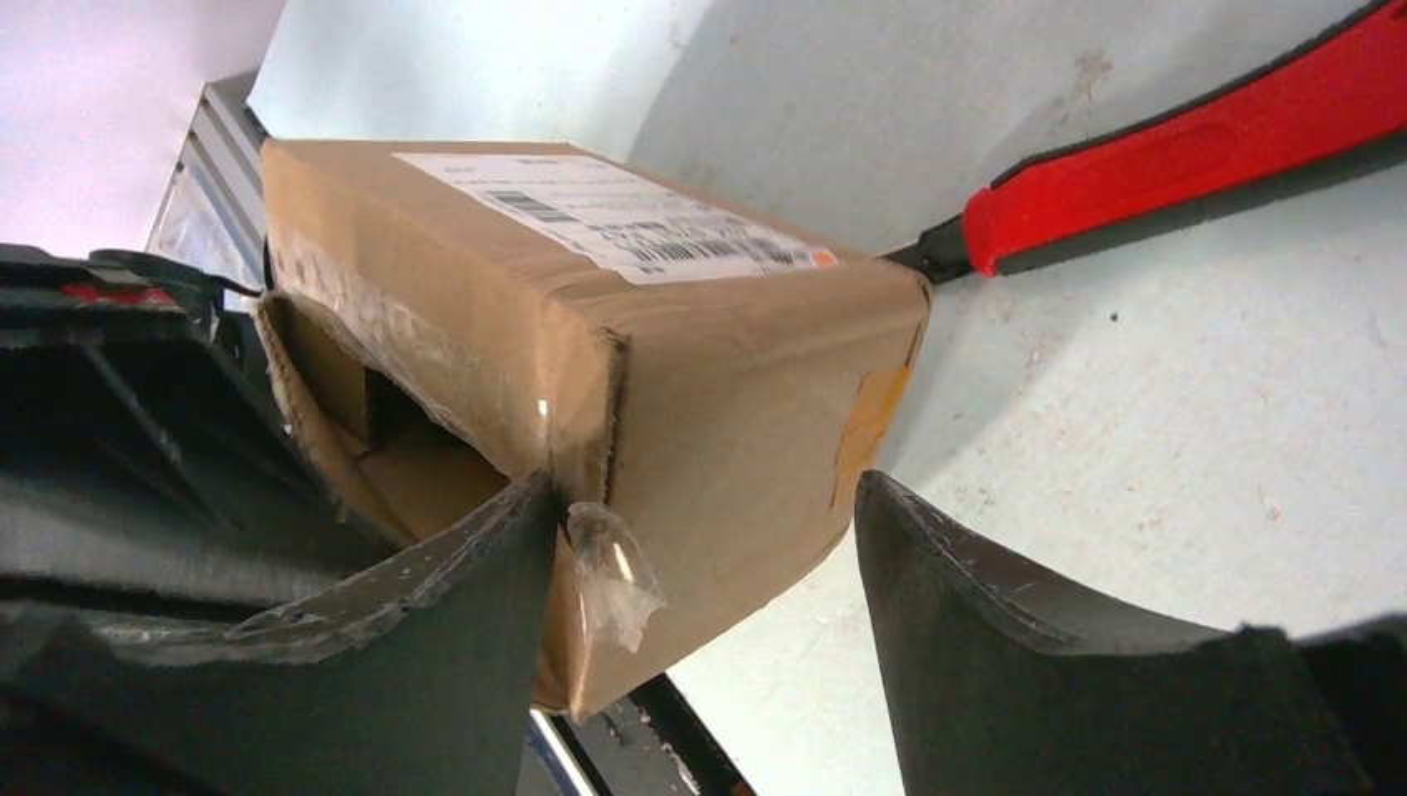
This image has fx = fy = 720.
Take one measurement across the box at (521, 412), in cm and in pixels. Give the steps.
Actual size ≈ 19.2 cm
Opposite edges: (261, 317), (843, 531)
Apparent size = sqrt((843 - 261)^2 + (531 - 317)^2) = 620 px
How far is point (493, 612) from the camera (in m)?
0.102
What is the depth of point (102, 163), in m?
0.556
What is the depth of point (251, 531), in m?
0.136
